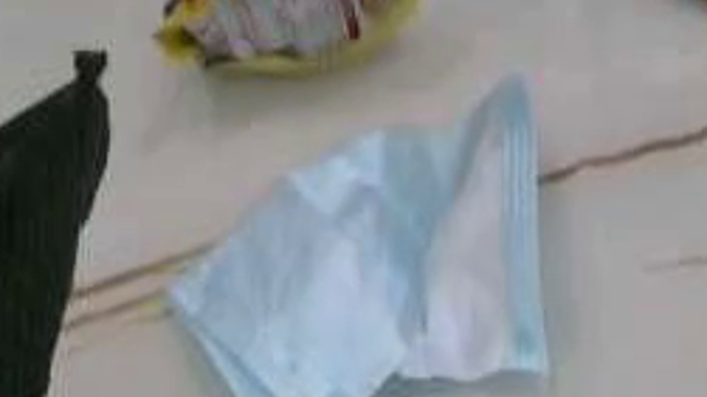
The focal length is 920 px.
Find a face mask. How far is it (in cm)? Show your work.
Location: (373, 291)
Edges: (202, 356), (540, 221)
Size in the image = √((540 - 202)² + (356 - 221)²) = 364 px
Real size ≈ 11.7 cm
Depth = focal length × real size / size in the image = 920 × 11.7 / 364 = 29.6 cm
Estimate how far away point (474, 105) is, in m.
0.37
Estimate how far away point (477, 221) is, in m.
0.32
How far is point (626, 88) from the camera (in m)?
0.37
